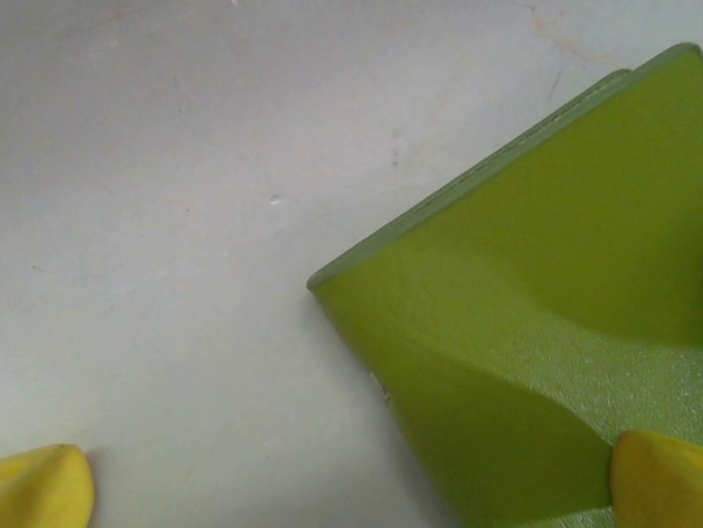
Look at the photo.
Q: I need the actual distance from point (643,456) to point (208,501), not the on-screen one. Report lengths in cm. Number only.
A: 7.8
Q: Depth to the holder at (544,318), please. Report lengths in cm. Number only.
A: 8.6
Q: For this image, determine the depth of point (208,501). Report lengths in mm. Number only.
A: 96
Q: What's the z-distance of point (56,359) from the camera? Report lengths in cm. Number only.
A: 9.3
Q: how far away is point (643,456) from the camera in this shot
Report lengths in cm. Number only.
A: 8.3
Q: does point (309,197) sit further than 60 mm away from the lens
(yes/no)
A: yes
